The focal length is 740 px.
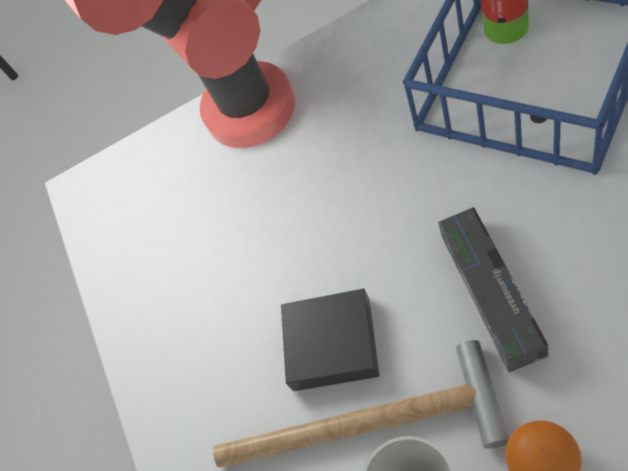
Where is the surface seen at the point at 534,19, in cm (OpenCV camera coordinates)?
(30.4, -29.7, 102.0)

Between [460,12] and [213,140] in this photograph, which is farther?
[213,140]

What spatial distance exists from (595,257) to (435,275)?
0.179 meters

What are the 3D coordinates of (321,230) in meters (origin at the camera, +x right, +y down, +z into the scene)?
(0.010, -0.007, 0.947)

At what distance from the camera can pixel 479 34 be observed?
3.389 feet

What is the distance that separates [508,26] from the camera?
98.4cm

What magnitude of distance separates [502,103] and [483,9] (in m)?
0.202

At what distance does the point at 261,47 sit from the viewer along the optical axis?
2111mm

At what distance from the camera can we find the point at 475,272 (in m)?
0.822

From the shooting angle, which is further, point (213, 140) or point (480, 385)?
point (213, 140)

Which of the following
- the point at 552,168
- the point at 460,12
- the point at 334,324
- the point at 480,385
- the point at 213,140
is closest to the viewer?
the point at 480,385

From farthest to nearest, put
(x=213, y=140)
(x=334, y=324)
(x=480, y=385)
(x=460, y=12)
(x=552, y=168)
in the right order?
(x=213, y=140), (x=460, y=12), (x=552, y=168), (x=334, y=324), (x=480, y=385)

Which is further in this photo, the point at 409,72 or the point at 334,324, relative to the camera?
the point at 409,72

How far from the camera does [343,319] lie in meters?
0.845

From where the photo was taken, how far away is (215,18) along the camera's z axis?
86.3 centimetres

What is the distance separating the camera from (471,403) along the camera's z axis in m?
0.773

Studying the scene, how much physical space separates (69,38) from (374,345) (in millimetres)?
1888

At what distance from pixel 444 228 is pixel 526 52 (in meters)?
0.305

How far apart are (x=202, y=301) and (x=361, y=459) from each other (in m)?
0.290

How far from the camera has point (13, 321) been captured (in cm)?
187.4

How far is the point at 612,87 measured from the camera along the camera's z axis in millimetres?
818

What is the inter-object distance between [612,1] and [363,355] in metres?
0.587

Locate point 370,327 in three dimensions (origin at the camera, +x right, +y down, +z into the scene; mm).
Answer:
(63, 104, 837)
